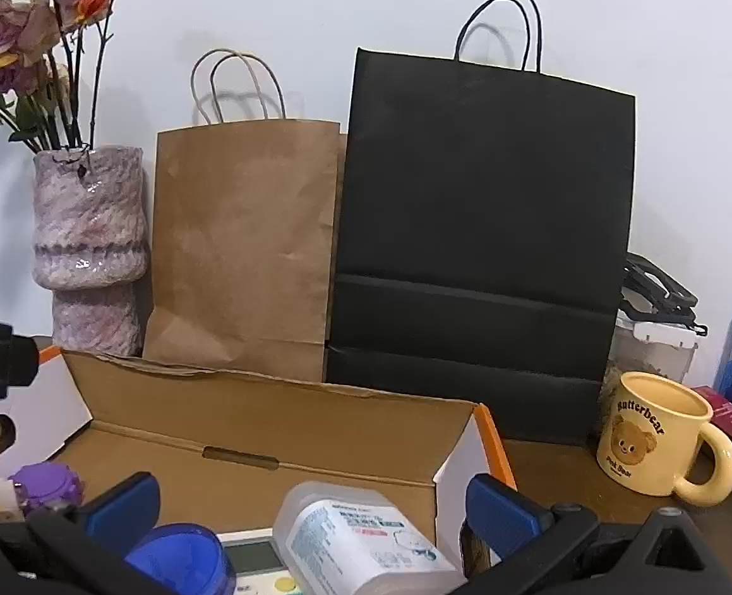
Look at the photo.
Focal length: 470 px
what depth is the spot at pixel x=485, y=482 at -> 13 cm
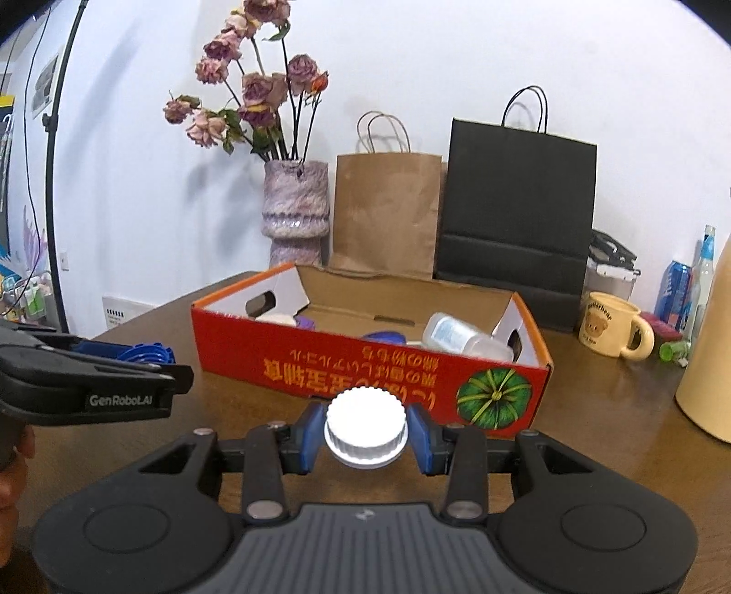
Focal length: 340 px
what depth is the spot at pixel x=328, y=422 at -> 14 cm
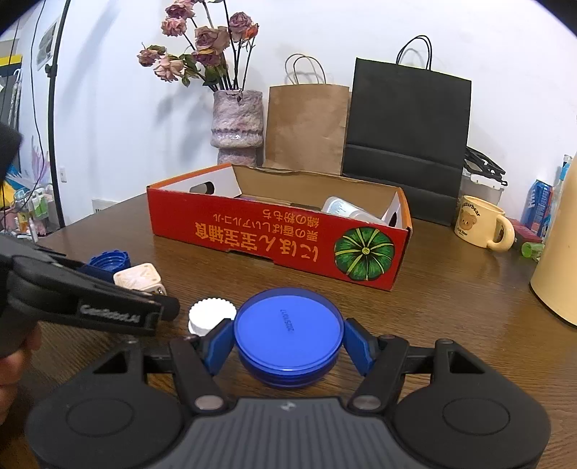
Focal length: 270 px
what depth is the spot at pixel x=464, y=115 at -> 40 cm
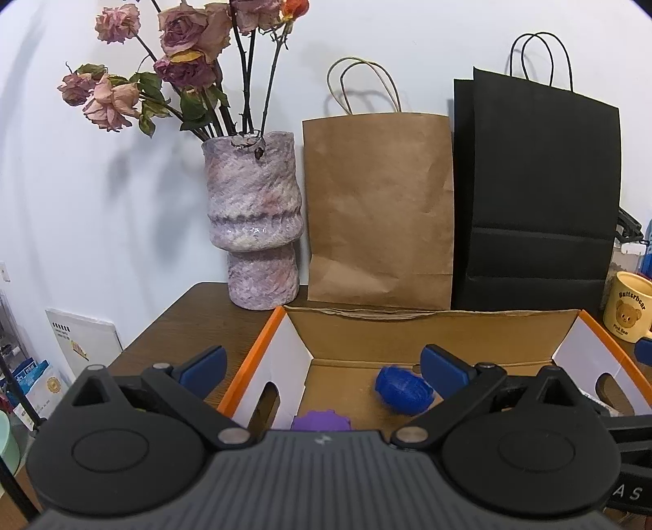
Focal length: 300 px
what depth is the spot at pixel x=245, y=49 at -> 32 cm
